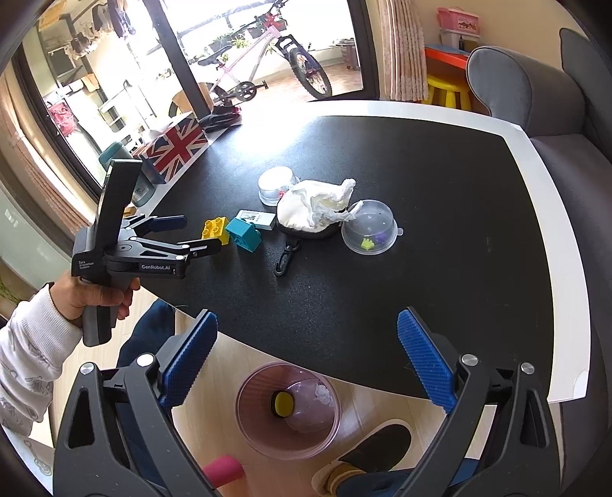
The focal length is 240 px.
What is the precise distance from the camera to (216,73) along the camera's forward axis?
1202 mm

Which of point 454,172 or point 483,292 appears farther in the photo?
point 454,172

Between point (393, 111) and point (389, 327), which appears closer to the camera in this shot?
point (389, 327)

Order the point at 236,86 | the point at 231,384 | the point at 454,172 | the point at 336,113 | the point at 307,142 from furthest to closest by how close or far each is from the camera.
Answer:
the point at 236,86 > the point at 231,384 > the point at 336,113 > the point at 307,142 > the point at 454,172

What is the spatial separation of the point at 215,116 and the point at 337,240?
1.692 ft

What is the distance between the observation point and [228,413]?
543mm

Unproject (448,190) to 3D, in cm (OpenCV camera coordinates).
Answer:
(18.2, -7.3, 25.3)

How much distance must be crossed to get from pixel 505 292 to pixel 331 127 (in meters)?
0.392

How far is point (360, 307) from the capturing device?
20.2 cm

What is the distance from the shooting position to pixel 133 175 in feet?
0.509

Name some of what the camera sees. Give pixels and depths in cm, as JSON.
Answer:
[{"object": "pink trash bin", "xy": [288, 409], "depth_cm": 49.5}, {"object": "yellow stool", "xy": [448, 90], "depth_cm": 88.4}, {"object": "bicycle", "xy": [295, 55], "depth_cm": 122.2}]

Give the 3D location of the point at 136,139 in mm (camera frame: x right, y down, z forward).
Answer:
(-2059, -1317, 2084)

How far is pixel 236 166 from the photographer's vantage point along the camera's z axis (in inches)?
15.67

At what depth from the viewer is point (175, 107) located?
1274mm

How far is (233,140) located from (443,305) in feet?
1.673

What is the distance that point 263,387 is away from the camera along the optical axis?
45.9 cm

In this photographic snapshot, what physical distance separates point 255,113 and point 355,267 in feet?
1.770

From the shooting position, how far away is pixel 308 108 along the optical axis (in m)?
0.485
